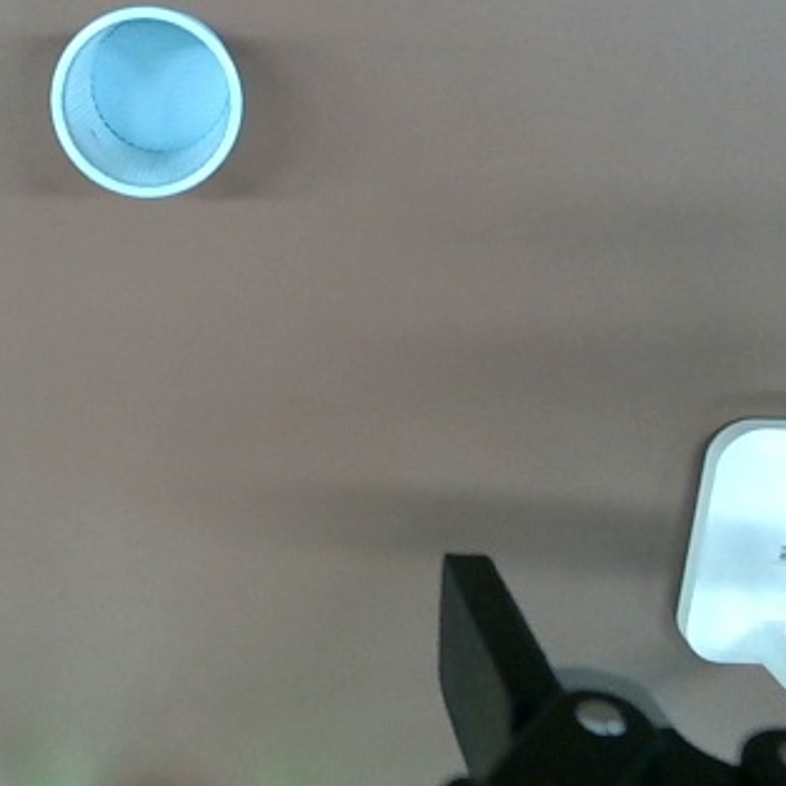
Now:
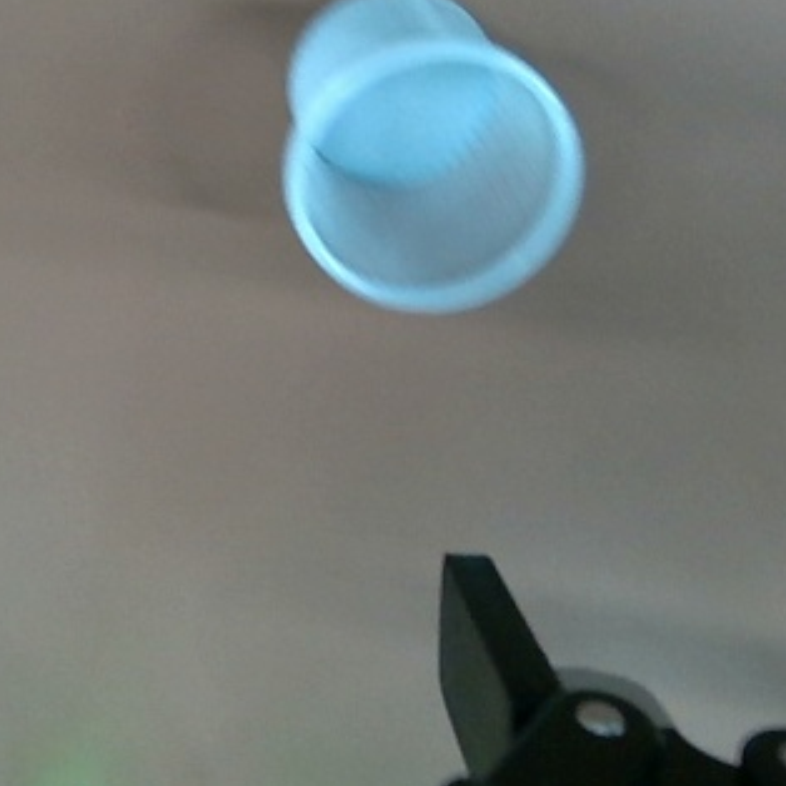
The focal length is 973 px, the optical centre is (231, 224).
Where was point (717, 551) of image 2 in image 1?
[527, 426]
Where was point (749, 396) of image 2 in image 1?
[503, 282]
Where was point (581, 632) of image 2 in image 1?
[440, 522]
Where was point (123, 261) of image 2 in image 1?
[1, 244]
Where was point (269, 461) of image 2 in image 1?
[143, 397]
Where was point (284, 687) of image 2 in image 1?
[205, 615]
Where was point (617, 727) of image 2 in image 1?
on the gripper
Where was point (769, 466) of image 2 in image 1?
[542, 341]
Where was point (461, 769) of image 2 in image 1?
on the gripper
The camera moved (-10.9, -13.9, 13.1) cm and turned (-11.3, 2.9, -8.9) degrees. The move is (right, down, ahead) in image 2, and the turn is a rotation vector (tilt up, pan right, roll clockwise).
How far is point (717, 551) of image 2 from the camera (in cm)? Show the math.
In image 1: (527, 426)
Lens distortion: small
With the camera's turn undone = (527, 426) rotated by (11.3, -2.9, 8.9) degrees = (449, 268)
Disparity in y = 268 - 551 = -283 px
Pixels from centre = 268 - 224 = 44 px
Depth = (focal length * move down - pixels from centre * move ahead) / disparity = (973 * (-13.9) - 44 * 13.1) / (-283) = (-13524.7 - 576.4) / (-283) = -14101.1 / (-283) = 49.8 cm
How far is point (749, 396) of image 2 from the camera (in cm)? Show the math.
In image 1: (503, 282)
Lens distortion: small
With the camera's turn undone = (503, 282) rotated by (11.3, -2.9, 8.9) degrees = (454, 128)
Disparity in x = 454 - 749 = -295 px
Pixels from centre = 454 - 231 = 223 px
Depth = (focal length * move right - pixels from centre * move ahead) / disparity = (973 * (-10.9) - 223 * 13.1) / (-295) = (-10605.7 - 2921.3) / (-295) = -13527 / (-295) = 45.9 cm
